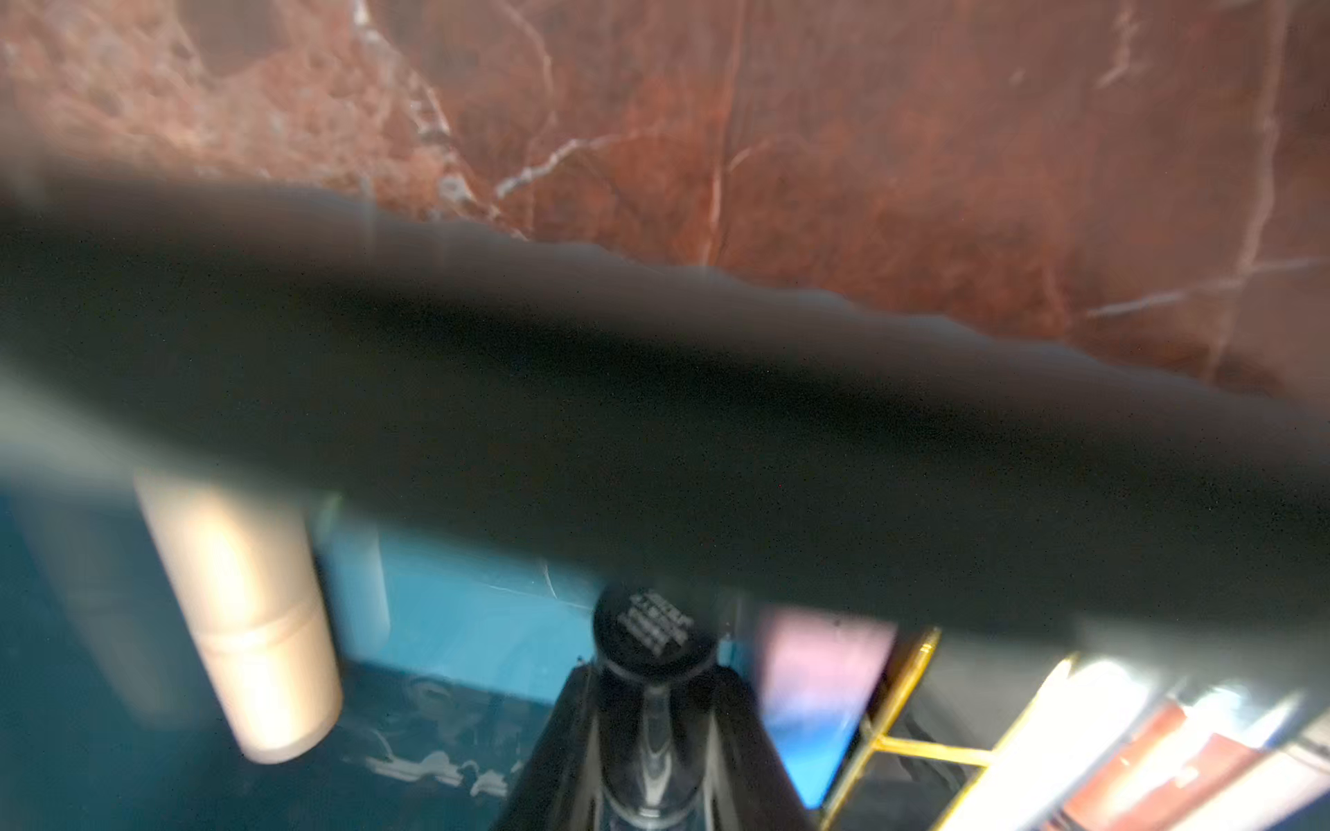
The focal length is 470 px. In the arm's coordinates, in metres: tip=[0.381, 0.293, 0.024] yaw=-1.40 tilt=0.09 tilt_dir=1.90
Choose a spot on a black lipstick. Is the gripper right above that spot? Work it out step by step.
Black lipstick: pixel (652, 625)
Where the gripper would land: (654, 682)
Offset right in the image ≈ 0.000 m
Offset up in the image ≈ 0.025 m
Image right, in the arm's axes = (cos(yaw), sin(yaw)) = (cos(-1.40), sin(-1.40)) = (0.170, -0.985)
Image up, in the arm's axes = (-sin(yaw), cos(yaw)) = (0.985, 0.170)
Move = offset right × image right + offset up × image up = 0.000 × (0.170, -0.985) + 0.025 × (0.985, 0.170) = (0.025, 0.004) m
Goal = tip + move = (0.381, 0.293) + (0.025, 0.004) = (0.406, 0.297) m
Distance to move = √(0.025² + 0.004²) = 0.025 m
Lined up (within 0.02 m)? 0.025 ≥ 0.02, so no
